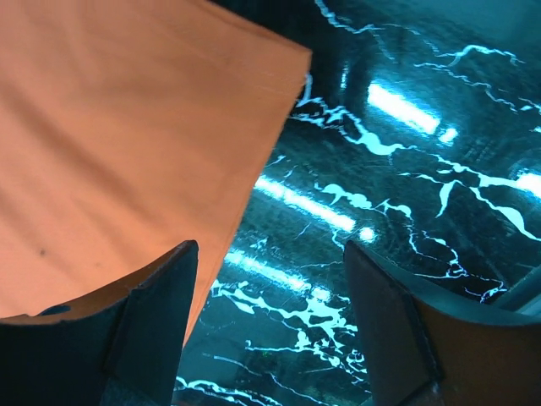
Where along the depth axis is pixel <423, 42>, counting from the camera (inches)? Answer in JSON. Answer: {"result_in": 6}
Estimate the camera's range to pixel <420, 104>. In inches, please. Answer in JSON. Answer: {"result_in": 6}
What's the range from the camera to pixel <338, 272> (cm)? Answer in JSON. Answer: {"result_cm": 22}
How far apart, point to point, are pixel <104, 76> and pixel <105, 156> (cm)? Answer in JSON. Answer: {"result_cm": 4}
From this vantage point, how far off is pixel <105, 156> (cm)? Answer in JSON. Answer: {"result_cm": 19}
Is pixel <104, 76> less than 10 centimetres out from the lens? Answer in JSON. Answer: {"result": false}
